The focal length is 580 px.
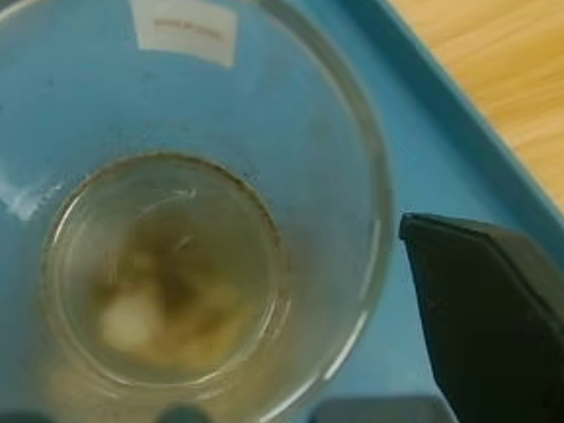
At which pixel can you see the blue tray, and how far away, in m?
(492, 178), 0.171 m

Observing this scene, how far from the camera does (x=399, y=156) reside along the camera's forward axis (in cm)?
17.2

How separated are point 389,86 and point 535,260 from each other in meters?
0.092

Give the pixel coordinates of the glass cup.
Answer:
[129,186]

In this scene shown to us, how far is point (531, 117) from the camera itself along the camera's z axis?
0.600 ft

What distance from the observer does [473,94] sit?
18.3cm

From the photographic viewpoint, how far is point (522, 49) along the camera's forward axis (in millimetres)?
188

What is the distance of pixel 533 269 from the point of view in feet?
0.304

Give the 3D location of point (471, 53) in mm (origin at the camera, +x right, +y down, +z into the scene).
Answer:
(53, -44, 186)

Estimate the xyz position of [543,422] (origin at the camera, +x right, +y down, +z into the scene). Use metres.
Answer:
(0.035, 0.029, 0.082)

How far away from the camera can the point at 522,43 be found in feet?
0.618

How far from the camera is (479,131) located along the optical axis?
0.556ft

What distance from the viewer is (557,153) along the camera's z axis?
18.1cm
